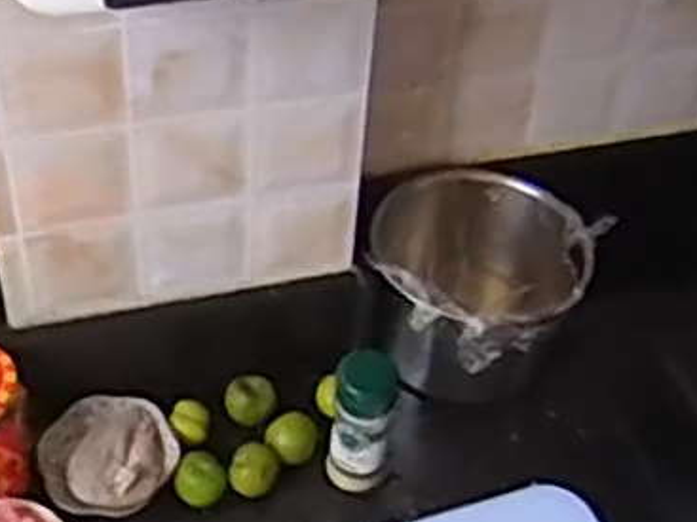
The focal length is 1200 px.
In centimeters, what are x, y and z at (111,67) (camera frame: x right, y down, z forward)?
(-13.9, -11.3, 68.6)

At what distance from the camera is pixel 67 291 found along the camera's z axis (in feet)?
2.622

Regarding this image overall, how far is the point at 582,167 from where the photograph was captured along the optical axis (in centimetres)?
100.4

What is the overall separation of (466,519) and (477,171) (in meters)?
0.271

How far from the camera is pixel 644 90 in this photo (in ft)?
3.227

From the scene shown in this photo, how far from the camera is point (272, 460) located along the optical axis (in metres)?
0.835

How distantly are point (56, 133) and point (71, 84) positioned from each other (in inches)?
1.44

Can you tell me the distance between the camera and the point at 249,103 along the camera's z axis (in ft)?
2.414

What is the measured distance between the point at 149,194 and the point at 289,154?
0.095 metres

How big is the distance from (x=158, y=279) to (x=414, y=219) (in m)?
0.205

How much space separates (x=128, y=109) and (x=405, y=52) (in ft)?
0.836

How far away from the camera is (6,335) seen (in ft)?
2.650

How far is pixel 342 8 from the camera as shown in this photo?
70.6 centimetres

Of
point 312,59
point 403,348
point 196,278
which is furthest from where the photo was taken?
point 403,348

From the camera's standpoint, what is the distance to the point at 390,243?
0.895 m

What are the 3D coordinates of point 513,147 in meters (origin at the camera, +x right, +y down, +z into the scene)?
(0.131, -0.092, 0.980)

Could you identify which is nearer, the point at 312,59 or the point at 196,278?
the point at 312,59

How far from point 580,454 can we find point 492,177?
8.51 inches

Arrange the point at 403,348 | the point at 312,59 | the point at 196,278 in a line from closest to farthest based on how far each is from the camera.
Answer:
the point at 312,59, the point at 196,278, the point at 403,348

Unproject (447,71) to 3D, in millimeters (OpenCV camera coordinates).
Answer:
(73, -144, 912)

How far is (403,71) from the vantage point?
89.7cm
